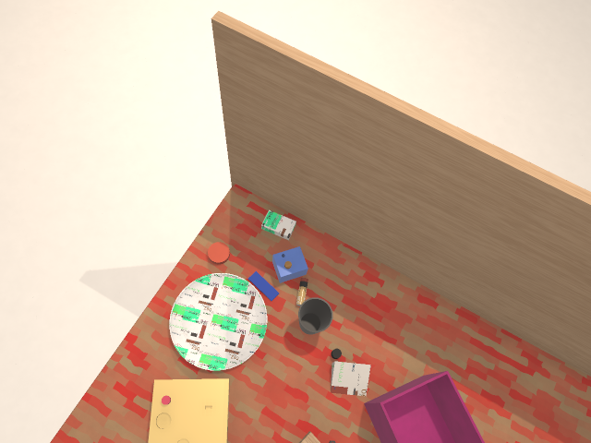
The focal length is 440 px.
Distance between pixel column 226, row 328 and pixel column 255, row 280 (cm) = 12.8
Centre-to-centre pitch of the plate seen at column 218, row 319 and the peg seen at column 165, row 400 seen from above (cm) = 19.3
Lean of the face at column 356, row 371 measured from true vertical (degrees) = 57
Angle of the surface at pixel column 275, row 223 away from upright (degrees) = 90
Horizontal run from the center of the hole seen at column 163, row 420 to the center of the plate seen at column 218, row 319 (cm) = 22.9
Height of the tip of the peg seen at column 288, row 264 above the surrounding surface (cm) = 0.9
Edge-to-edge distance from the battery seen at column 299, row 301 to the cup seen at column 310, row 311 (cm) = 1.4
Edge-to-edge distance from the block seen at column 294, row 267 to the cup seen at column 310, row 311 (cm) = 8.1
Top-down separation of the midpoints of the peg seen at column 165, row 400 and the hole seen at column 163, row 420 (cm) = 3.9
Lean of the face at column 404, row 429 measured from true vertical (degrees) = 90
